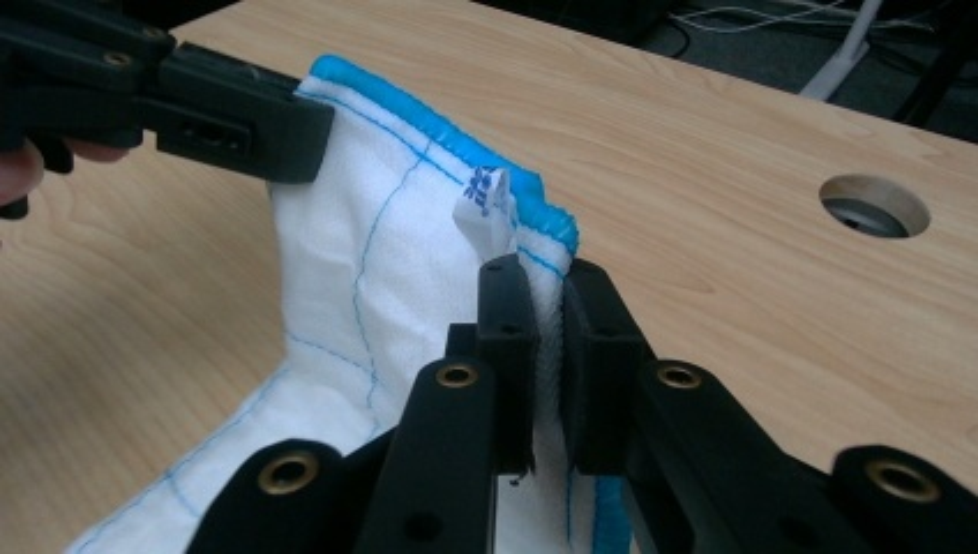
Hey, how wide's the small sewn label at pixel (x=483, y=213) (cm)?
about 1.1 centimetres
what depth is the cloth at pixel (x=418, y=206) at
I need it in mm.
about 108 millimetres
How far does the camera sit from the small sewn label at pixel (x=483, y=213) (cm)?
about 9.7 centimetres
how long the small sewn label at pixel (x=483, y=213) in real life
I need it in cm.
about 1.7 centimetres
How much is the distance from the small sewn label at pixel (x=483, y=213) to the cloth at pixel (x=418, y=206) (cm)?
about 1.8 centimetres
